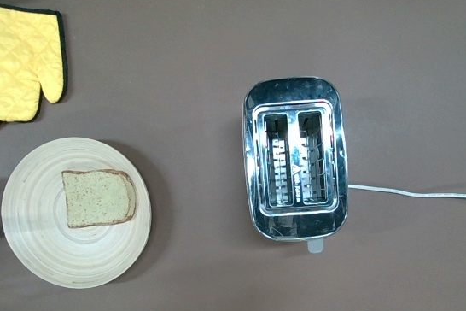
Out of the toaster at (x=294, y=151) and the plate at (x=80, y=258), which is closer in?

toaster

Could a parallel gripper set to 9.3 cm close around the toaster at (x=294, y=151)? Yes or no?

No.

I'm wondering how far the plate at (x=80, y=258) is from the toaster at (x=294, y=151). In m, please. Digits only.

0.503

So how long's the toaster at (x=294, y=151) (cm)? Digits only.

24.9

